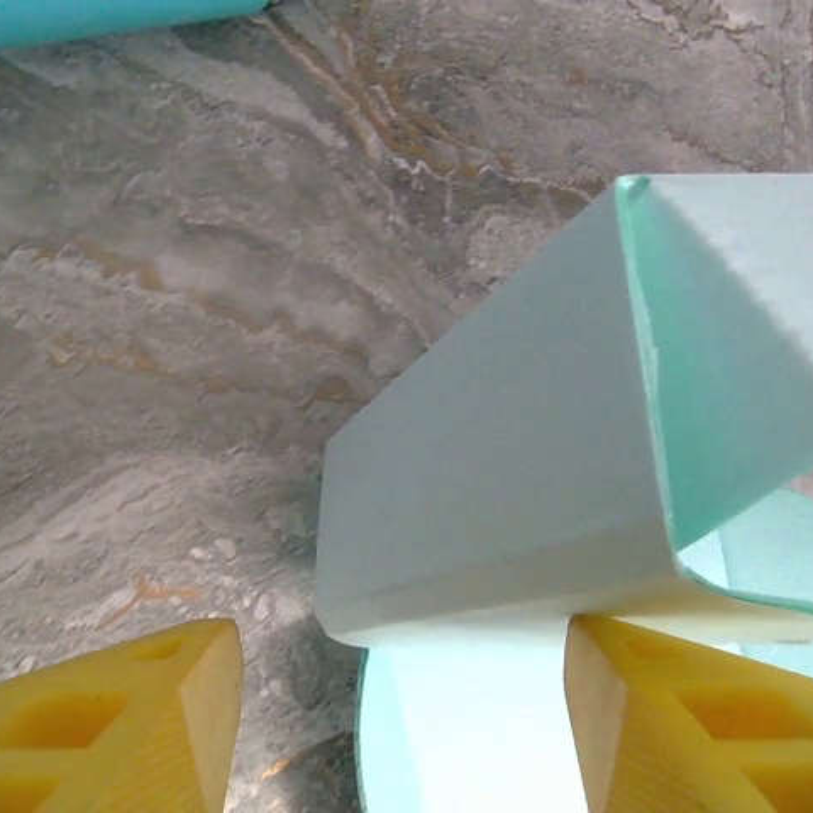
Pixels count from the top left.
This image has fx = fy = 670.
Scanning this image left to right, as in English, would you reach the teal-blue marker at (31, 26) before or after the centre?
before
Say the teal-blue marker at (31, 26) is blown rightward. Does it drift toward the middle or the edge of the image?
the middle
